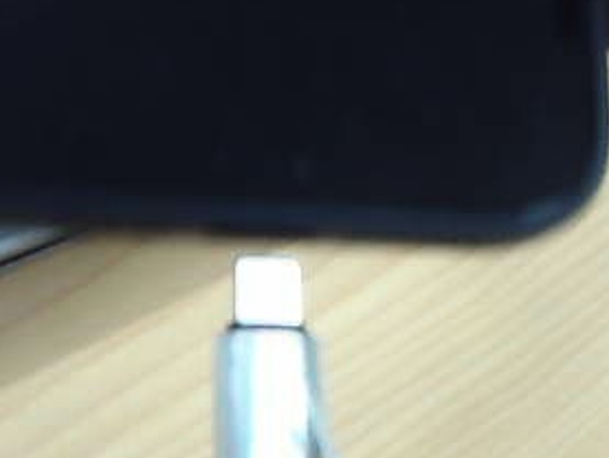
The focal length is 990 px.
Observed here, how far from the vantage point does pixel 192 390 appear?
0.202m

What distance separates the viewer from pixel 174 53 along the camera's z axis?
3.92 inches

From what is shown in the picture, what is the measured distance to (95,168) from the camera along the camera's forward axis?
0.096 meters

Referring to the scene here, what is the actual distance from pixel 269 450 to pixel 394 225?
0.028m

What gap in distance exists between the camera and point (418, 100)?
0.343 ft

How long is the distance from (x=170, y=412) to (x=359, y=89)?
0.111 metres

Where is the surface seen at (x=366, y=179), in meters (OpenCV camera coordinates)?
(0.006, -0.005, 0.101)

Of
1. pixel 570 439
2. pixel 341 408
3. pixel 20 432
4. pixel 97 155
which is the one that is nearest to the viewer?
pixel 97 155

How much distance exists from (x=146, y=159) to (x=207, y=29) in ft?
0.048

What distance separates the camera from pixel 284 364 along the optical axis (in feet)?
0.287

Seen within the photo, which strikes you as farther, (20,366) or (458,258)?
(458,258)

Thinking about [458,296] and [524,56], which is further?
[458,296]

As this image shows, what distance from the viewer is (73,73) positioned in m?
0.097

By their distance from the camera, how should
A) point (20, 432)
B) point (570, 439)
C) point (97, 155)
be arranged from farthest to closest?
point (570, 439) > point (20, 432) > point (97, 155)

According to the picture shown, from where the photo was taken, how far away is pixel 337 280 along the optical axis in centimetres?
23.8

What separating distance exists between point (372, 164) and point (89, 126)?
28 millimetres

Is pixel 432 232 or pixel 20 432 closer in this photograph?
pixel 432 232

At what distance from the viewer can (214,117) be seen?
9.9 centimetres

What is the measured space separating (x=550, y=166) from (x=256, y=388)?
0.042 metres

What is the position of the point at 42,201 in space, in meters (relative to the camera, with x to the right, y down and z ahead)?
(-0.024, -0.002, 0.094)

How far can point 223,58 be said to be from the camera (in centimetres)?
10.1

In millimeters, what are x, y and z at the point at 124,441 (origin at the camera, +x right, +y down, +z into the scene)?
(-34, 40, 189)
